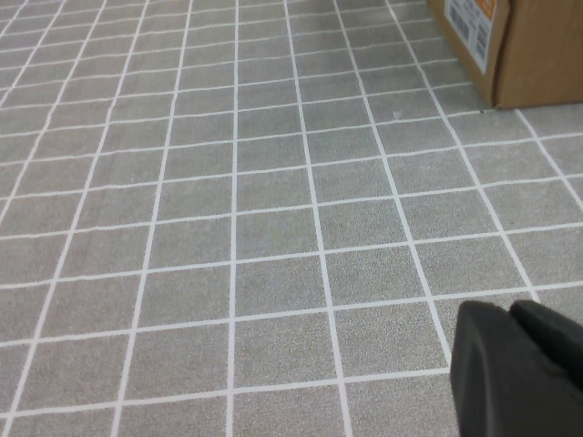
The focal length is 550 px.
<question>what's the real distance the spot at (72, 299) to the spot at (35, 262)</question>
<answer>0.041 metres</answer>
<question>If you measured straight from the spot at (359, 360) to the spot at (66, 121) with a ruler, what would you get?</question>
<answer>0.302 metres</answer>
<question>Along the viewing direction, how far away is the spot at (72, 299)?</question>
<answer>0.294 metres</answer>
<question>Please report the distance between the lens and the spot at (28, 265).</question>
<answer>0.316 metres</answer>
